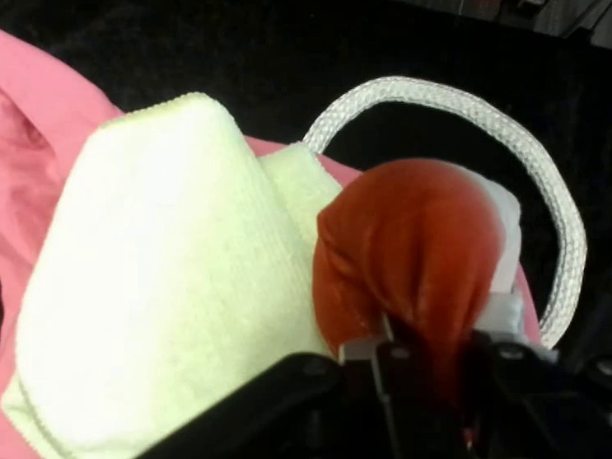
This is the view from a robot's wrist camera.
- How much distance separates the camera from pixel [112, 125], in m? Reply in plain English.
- In camera coordinates, pixel [112, 125] has a depth of 0.253 m.
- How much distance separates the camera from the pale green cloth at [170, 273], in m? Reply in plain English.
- In camera coordinates, the pale green cloth at [170, 273] has a depth of 0.247 m.
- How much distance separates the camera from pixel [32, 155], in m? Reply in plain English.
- In camera coordinates, pixel [32, 155] has a depth of 0.300 m.
